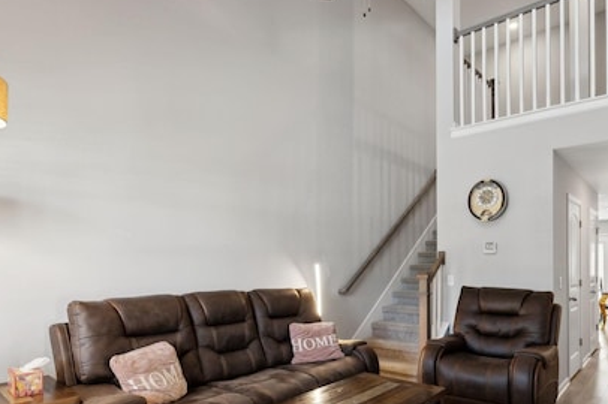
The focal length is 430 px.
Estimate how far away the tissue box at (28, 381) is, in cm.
216.2
